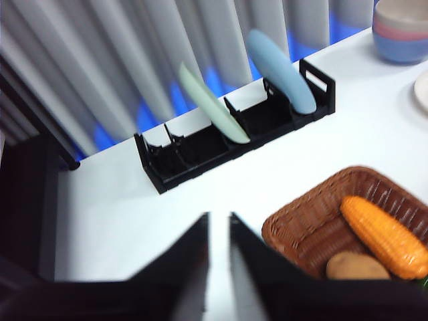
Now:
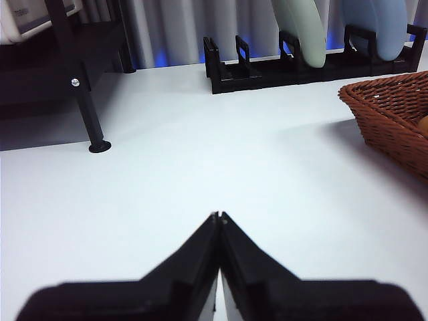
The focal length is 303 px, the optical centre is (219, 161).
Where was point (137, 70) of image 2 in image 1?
[81, 162]
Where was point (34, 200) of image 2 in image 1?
out of view
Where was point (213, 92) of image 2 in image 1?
[159, 192]
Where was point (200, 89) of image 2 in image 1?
[147, 186]
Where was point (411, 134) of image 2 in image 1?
hidden
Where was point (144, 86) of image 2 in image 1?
[94, 192]
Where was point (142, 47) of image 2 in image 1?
[79, 141]
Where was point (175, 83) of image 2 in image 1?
[122, 180]
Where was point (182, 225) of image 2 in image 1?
out of view
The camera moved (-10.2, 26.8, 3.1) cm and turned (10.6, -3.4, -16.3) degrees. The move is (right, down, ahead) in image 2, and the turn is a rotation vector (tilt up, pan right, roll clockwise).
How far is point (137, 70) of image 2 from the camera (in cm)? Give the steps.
Same point in image 1: (81, 162)
Lens distortion: small
Corrected for the turn = (81, 162) rotated by (-10.6, 3.4, 16.3) degrees = (99, 181)
Parallax in y = 181 − 70 = 111 px
Pixels from centre = 181 − 161 = 20 px
Depth = (focal length × move down − pixels from centre × move ahead) ÷ parallax = (303 × 26.8 − 20 × 3.1) ÷ 111 = (8120.4 − 62) ÷ 111 = 8058.4 ÷ 111 = 72.6 cm
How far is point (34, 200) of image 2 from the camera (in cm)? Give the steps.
Same point in image 1: out of view, so can't triangulate
Depth by eye ≈ 32.3 cm
